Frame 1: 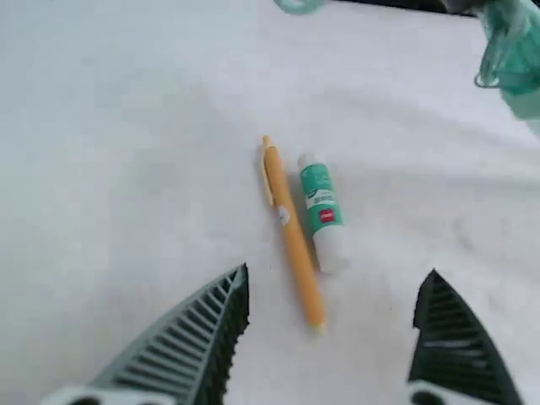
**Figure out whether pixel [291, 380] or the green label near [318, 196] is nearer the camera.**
Pixel [291, 380].

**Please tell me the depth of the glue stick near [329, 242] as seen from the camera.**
Roughly 26.0 centimetres.

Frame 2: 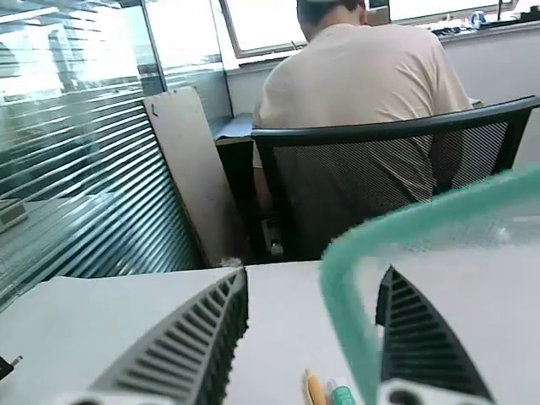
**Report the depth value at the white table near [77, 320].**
Roughly 58.1 centimetres.

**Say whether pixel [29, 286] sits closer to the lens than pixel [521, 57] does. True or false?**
True.

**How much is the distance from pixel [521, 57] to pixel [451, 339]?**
Roughly 252.3 centimetres.

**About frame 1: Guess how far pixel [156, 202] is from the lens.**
Roughly 28.2 centimetres.

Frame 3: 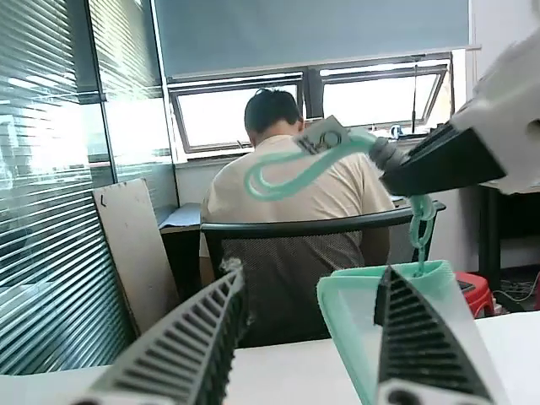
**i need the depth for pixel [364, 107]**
Roughly 252.9 centimetres.

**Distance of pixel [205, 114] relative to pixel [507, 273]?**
Roughly 216.3 centimetres.

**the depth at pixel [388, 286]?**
Roughly 11.4 centimetres.

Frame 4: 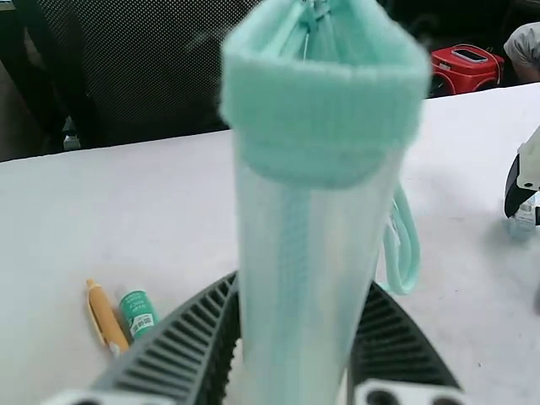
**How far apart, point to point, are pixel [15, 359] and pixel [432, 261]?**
Roughly 30.9 centimetres.

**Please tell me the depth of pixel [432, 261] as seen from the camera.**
Roughly 29.9 centimetres.

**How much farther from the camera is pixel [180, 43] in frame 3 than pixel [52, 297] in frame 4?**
205.5 centimetres.

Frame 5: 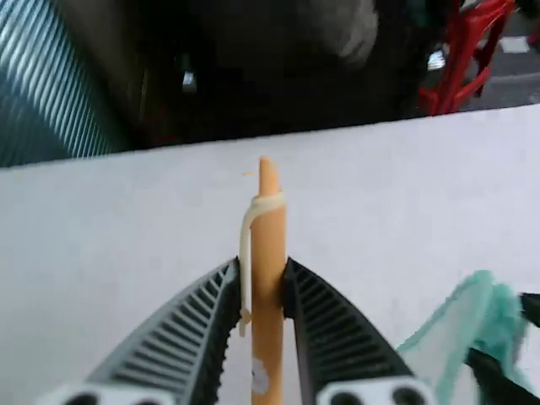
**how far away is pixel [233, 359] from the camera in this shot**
Roughly 37.7 centimetres.

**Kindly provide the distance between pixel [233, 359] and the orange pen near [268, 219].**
Roughly 29.9 centimetres.

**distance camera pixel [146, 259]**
Roughly 44.9 centimetres.

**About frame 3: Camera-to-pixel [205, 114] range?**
Roughly 249.1 centimetres.

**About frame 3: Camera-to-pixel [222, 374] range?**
Roughly 10.1 centimetres.

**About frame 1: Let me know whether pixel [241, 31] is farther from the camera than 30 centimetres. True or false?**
True.

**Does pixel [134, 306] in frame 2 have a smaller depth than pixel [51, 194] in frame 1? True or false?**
False.

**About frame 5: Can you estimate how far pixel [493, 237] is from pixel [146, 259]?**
Roughly 38.6 centimetres.

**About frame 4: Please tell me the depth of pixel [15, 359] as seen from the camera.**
Roughly 25.9 centimetres.

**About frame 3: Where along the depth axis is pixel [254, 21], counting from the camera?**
Roughly 232.5 centimetres.

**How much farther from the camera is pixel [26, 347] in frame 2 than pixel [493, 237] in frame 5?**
14.2 centimetres.

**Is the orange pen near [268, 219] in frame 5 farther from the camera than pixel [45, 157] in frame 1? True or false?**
False.

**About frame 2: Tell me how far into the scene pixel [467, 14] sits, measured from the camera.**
Roughly 219.6 centimetres.

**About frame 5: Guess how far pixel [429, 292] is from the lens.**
Roughly 38.5 centimetres.

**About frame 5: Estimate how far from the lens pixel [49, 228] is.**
Roughly 49.2 centimetres.

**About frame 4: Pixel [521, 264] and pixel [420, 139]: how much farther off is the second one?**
Roughly 14.4 centimetres.

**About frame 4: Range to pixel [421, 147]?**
Roughly 42.0 centimetres.

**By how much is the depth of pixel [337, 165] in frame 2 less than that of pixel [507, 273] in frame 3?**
166.2 centimetres.

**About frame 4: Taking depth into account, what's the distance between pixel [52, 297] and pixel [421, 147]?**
Roughly 38.2 centimetres.

